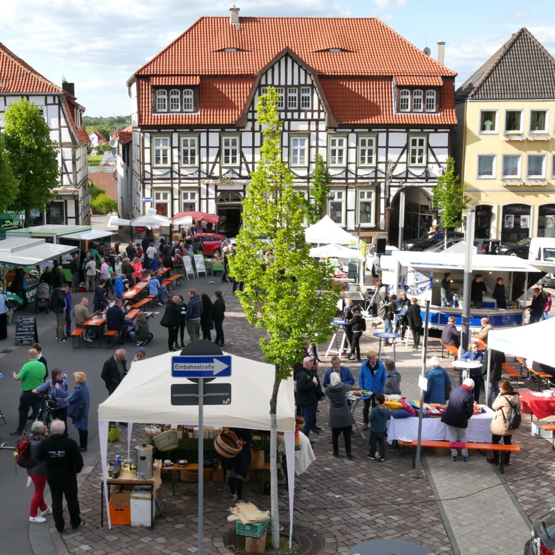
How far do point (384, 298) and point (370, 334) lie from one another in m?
2.61

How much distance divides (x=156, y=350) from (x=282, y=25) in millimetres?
30828

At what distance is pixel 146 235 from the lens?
39.8 meters

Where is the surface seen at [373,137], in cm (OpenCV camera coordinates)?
(522, -760, 4334)

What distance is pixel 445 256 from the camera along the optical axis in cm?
2373

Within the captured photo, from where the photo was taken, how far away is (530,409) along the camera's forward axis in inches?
592

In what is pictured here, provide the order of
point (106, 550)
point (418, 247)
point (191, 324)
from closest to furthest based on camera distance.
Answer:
point (106, 550), point (191, 324), point (418, 247)

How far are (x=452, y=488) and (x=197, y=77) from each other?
34.3 meters

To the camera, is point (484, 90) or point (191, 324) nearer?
point (191, 324)

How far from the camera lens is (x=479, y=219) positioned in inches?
1779

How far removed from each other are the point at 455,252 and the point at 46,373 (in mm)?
15121

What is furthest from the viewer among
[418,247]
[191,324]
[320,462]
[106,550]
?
[418,247]

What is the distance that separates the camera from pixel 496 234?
1764 inches

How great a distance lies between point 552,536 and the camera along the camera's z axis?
26.5ft

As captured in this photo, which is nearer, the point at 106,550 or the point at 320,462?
the point at 106,550

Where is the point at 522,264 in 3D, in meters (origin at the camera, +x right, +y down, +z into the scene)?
(6.99, -0.36, 22.78)

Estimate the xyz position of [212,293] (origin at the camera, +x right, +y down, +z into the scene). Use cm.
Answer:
(-242, 59, 2958)

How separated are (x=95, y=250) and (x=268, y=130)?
22.2m

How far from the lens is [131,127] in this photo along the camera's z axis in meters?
53.0

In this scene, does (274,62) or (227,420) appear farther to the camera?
(274,62)

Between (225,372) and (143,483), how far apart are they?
2.71m

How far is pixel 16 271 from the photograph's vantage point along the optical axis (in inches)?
989

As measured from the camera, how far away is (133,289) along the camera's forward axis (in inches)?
1035
